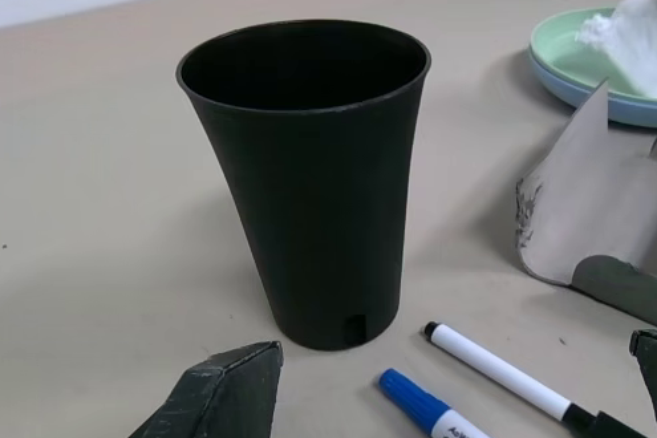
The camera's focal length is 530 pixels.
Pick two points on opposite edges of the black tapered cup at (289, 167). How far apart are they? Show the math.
True size ≈ 11.1 cm
Opposite edges: (271, 310), (309, 21)
Apparent size = √((309 − 271)² + (310 − 21)²) = 291 px
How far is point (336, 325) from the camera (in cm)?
20.7
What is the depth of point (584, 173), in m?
0.30
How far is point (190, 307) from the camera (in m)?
0.23
